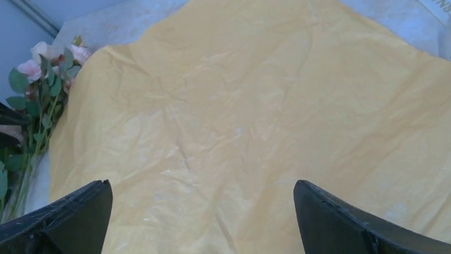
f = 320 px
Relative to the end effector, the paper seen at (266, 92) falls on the right.
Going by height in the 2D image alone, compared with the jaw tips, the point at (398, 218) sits lower.
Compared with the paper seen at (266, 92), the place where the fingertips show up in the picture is lower.
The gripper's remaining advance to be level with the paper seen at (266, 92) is 22 cm.
